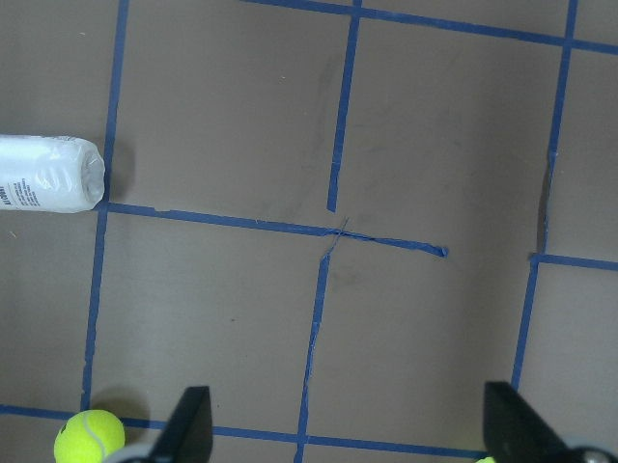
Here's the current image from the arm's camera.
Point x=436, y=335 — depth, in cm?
51.3
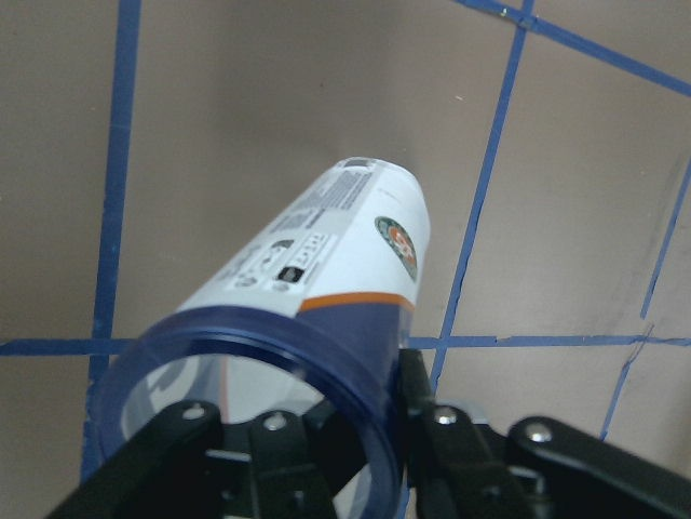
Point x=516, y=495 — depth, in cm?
8.1
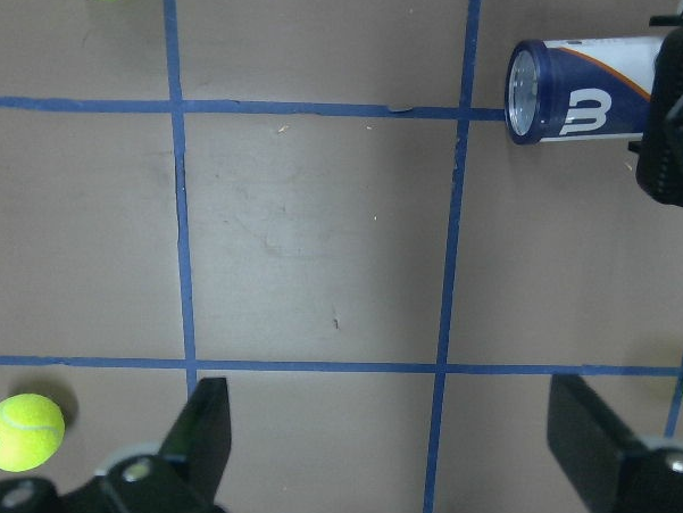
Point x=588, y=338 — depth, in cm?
50.7
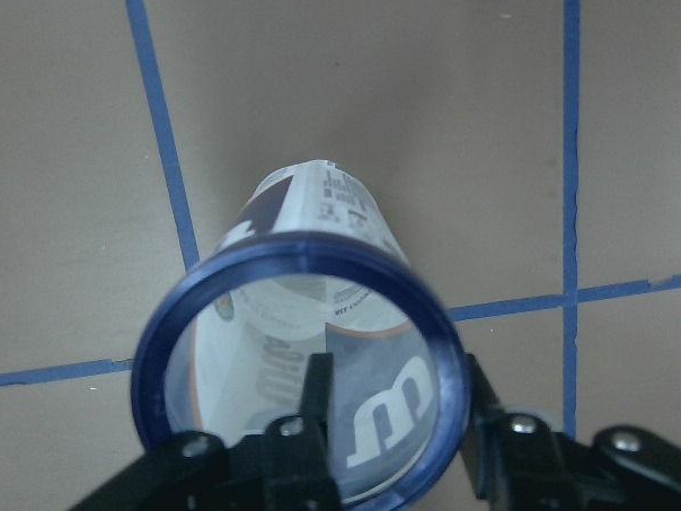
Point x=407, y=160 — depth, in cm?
31.8
